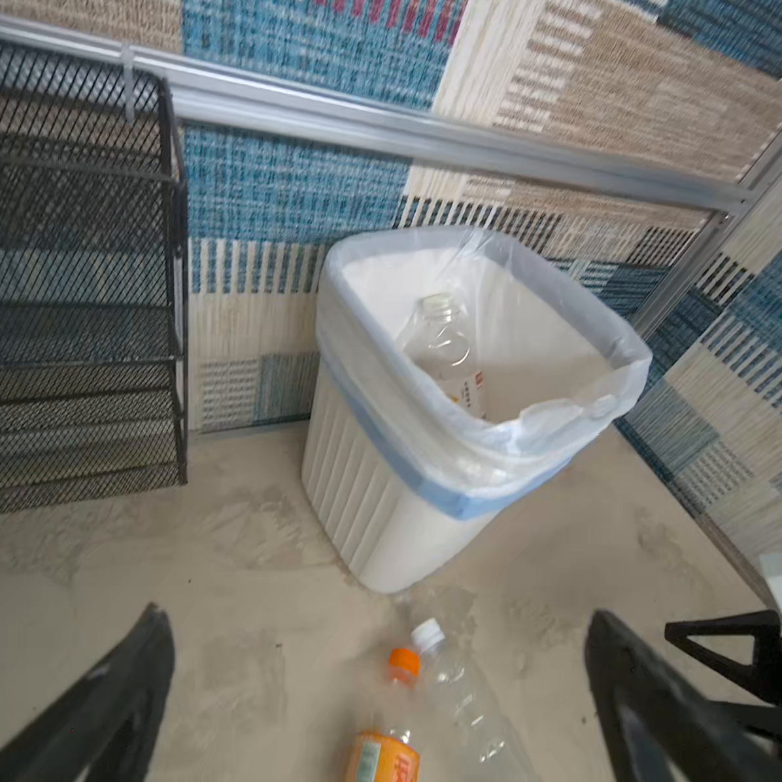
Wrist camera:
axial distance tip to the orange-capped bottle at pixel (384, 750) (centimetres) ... 13
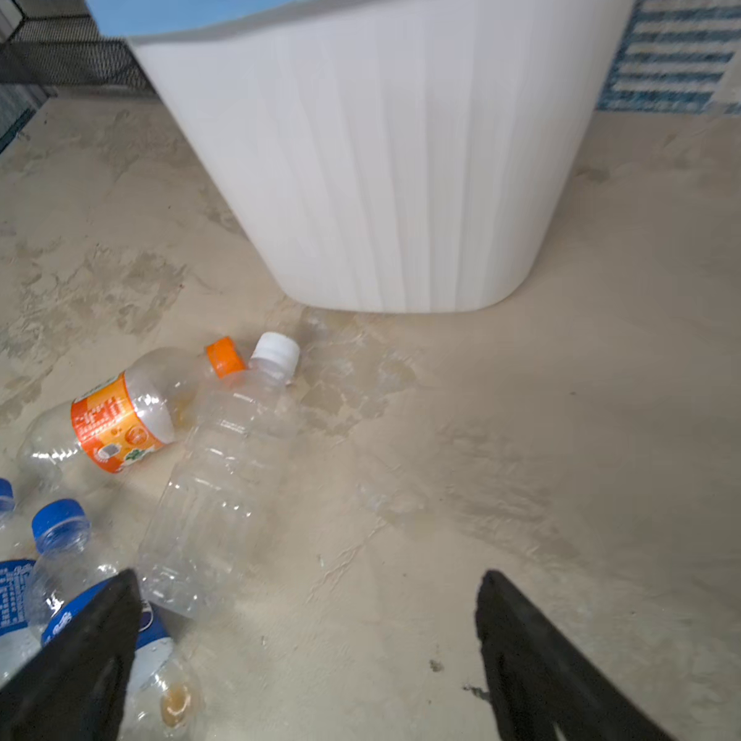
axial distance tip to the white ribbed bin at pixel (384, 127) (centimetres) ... 13
